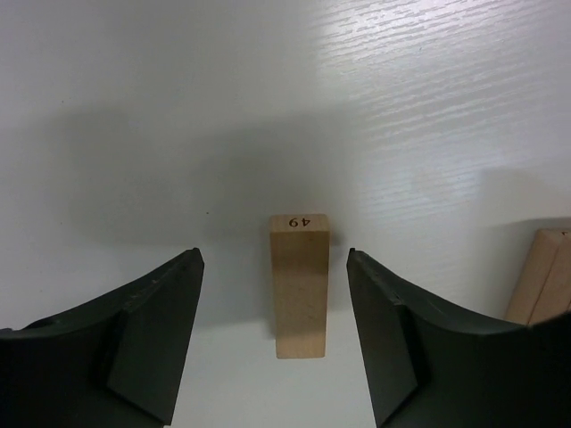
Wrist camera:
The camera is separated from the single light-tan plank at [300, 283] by 15.0cm.
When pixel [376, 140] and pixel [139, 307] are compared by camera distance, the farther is pixel [376, 140].
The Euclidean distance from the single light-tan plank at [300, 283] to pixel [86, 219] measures 9.7cm.
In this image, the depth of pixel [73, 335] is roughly 6.2cm.
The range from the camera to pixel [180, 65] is 12.2cm.
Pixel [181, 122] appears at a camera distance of 13.1cm.
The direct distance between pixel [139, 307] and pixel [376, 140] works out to 10.1cm.
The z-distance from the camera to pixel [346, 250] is 16.0cm.
